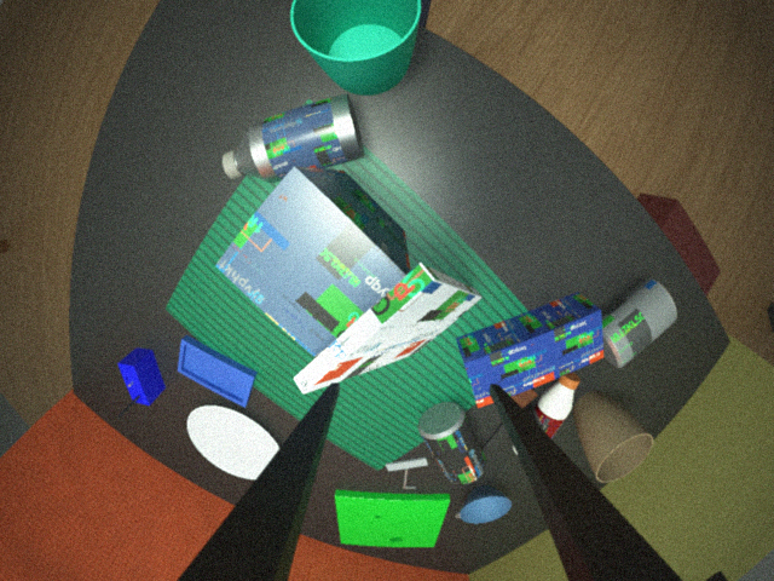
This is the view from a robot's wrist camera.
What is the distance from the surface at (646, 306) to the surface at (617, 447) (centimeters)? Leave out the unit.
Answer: 18.1
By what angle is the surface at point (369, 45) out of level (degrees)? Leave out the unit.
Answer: 0
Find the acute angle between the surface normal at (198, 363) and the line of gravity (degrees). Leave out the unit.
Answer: 1
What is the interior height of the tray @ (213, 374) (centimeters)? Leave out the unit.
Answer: 0.8
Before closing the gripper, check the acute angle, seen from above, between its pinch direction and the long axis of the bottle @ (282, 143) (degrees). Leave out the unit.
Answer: 13
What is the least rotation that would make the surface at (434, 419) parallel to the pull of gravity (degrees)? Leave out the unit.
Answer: 0
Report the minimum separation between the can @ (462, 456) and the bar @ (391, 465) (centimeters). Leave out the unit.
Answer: 3.2
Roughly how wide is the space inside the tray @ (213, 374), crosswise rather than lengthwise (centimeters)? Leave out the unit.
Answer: 5.2
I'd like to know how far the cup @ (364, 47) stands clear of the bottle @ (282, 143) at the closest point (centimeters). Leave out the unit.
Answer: 0.6
